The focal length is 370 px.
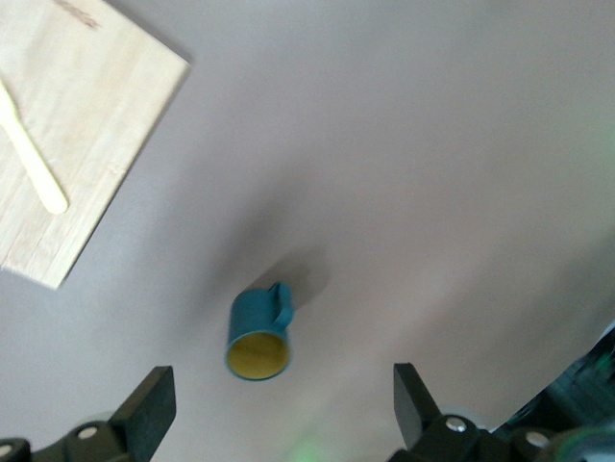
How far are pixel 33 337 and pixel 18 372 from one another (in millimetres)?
65

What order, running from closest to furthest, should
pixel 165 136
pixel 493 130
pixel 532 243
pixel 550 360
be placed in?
pixel 165 136, pixel 493 130, pixel 532 243, pixel 550 360

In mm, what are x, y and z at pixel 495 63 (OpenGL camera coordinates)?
(216, 198, -430)

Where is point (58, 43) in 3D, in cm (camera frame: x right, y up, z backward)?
(-23.9, 17.9, -34.9)

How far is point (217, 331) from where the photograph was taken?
0.530 meters

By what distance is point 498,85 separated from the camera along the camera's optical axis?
44.1 cm

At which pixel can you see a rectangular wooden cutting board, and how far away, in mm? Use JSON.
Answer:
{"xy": [87, 144], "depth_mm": 388}

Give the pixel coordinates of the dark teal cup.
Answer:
(258, 338)

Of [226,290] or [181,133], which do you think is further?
[226,290]

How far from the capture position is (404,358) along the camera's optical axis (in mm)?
601

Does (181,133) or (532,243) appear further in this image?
(532,243)

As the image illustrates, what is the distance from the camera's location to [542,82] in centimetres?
44.7

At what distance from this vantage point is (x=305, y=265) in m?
0.508

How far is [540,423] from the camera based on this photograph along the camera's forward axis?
73.0 cm

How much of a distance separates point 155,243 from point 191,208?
0.217 ft

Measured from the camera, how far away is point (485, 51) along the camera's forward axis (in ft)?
1.389

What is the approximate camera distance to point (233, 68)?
398 mm

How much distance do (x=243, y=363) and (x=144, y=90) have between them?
329 mm

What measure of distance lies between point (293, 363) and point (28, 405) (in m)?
0.386
